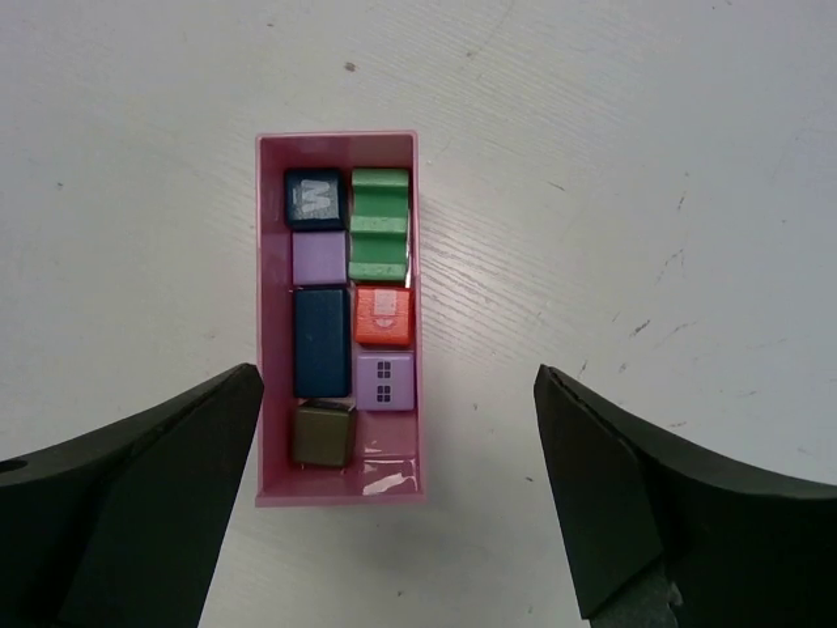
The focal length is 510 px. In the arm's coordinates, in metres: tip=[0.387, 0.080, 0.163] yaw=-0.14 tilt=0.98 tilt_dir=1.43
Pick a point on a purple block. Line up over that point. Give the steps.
Purple block: pixel (385, 385)
Where the gripper would land: (404, 375)
Offset right in the picture ≈ -0.009 m
Offset up in the picture ≈ -0.005 m
Picture right, in the arm's axes = (cos(yaw), sin(yaw)) = (cos(-0.14), sin(-0.14)) = (0.990, -0.140)
Picture up, in the arm's axes = (-sin(yaw), cos(yaw)) = (0.140, 0.990)
Move = offset right · picture right + offset up · picture up = -0.009 · (0.990, -0.140) + (-0.005) · (0.140, 0.990) = (-0.010, -0.004) m
Target = tip + move = (0.387, 0.080) + (-0.010, -0.004) = (0.377, 0.076) m
Distance to move = √((-0.010)² + (-0.004)²) = 0.011 m
Lined up before the move (within 0.02 m)? 0.011 < 0.02, so yes
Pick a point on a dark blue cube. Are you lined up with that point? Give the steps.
Dark blue cube: pixel (321, 310)
Where the gripper would land: (404, 375)
Offset right in the picture ≈ -0.046 m
Offset up in the picture ≈ 0.035 m
Picture right, in the arm's axes = (cos(yaw), sin(yaw)) = (cos(-0.14), sin(-0.14)) = (0.990, -0.140)
Picture up, in the arm's axes = (-sin(yaw), cos(yaw)) = (0.140, 0.990)
Move = offset right · picture right + offset up · picture up = -0.046 · (0.990, -0.140) + 0.035 · (0.140, 0.990) = (-0.041, 0.041) m
Target = tip + move = (0.387, 0.080) + (-0.041, 0.041) = (0.346, 0.121) m
Distance to move = √((-0.041)² + 0.041²) = 0.058 m
Lined up (within 0.02 m)? 0.058 ≥ 0.02, so no
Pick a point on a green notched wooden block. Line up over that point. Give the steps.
Green notched wooden block: pixel (379, 225)
Where the gripper would land: (404, 375)
Offset right in the picture ≈ -0.014 m
Offset up in the picture ≈ 0.078 m
Picture right, in the arm's axes = (cos(yaw), sin(yaw)) = (cos(-0.14), sin(-0.14)) = (0.990, -0.140)
Picture up, in the arm's axes = (-sin(yaw), cos(yaw)) = (0.140, 0.990)
Move = offset right · picture right + offset up · picture up = -0.014 · (0.990, -0.140) + 0.078 · (0.140, 0.990) = (-0.003, 0.079) m
Target = tip + move = (0.387, 0.080) + (-0.003, 0.079) = (0.384, 0.159) m
Distance to move = √((-0.003)² + 0.079²) = 0.079 m
Lined up before the move (within 0.02 m)? 0.079 ≥ 0.02, so no
